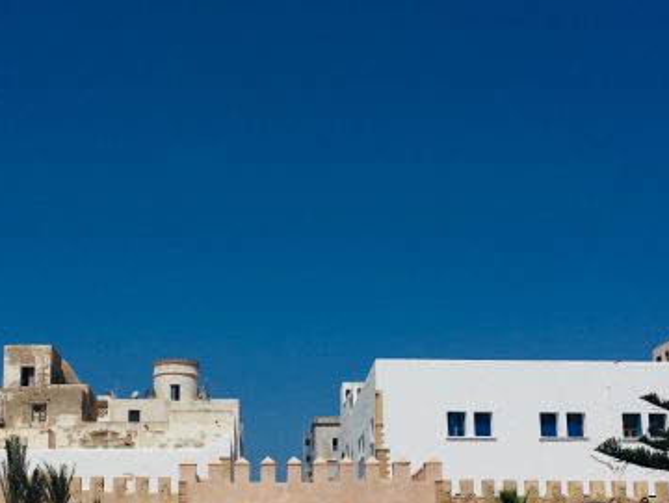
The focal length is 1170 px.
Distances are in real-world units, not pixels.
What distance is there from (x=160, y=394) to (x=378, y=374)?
28520 mm

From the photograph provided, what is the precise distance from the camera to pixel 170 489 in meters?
41.4

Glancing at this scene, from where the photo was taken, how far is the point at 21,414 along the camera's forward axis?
59.9m

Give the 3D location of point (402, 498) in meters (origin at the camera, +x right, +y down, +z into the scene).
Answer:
(2.38, 8.69, 40.70)

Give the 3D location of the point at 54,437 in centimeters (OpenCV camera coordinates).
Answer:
(-1386, 920, 5670)

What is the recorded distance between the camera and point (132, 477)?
41.4 meters

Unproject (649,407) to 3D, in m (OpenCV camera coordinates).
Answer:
(13.22, 6.61, 49.57)

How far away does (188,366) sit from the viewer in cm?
7554

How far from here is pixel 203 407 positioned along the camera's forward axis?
6359 cm

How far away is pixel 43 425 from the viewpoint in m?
59.3

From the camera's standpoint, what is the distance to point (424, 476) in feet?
136

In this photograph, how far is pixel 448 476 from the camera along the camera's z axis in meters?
47.3

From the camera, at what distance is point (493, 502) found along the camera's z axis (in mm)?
42139
